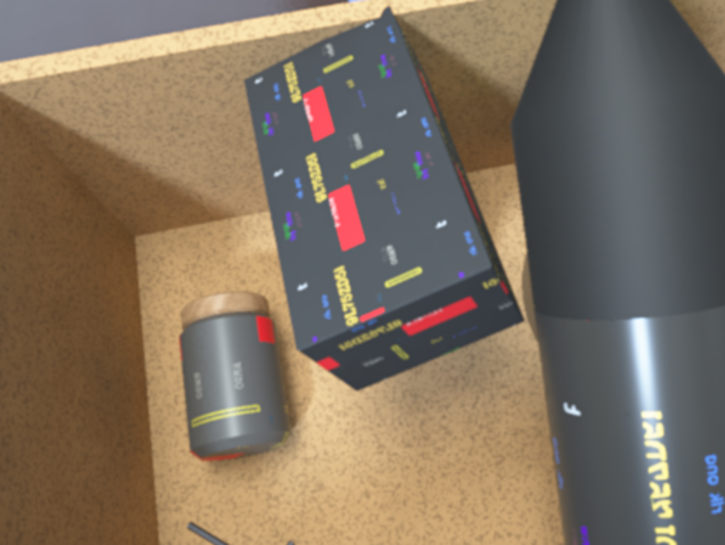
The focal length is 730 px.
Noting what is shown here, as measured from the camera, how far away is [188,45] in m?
0.399

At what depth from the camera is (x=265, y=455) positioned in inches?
21.25

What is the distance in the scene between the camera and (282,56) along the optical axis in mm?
416

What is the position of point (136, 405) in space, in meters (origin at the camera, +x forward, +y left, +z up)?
(0.533, 0.159, -0.093)

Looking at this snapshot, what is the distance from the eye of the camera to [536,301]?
0.967 ft

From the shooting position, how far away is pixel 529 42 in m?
0.443

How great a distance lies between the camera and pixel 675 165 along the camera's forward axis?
0.247 m

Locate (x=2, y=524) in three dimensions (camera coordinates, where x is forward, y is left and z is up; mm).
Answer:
(334, 157, -109)

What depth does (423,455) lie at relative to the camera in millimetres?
531

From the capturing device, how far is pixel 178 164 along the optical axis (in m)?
0.508

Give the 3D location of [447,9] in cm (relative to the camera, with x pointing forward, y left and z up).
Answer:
(40.1, -4.8, 14.7)

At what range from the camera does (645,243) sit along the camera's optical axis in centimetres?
25.1
